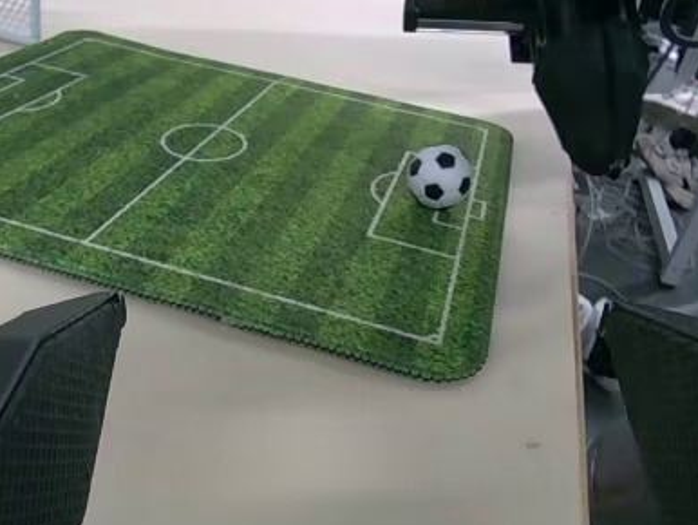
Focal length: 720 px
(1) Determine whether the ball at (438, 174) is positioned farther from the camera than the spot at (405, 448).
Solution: yes
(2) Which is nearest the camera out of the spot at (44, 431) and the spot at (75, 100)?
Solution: spot at (44, 431)
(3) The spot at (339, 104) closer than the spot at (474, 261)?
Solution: no
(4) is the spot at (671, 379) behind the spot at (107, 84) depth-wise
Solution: no
